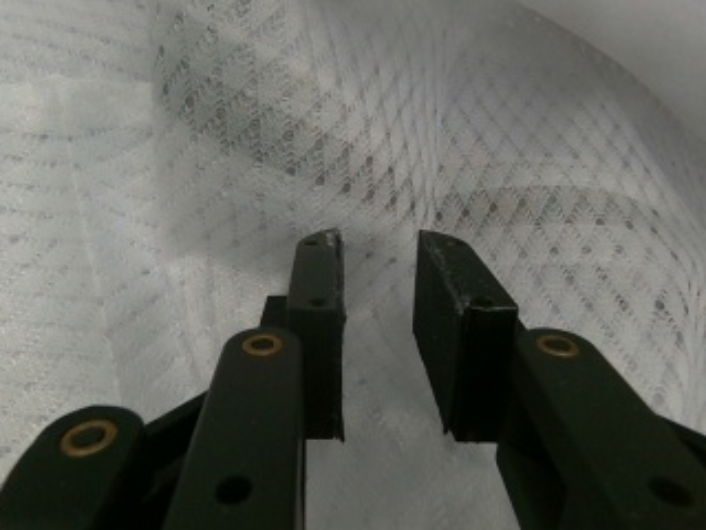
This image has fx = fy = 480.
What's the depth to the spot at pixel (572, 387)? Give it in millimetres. 63 millimetres
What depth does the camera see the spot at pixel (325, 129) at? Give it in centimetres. 13.1 centimetres
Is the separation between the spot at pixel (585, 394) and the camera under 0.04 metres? No
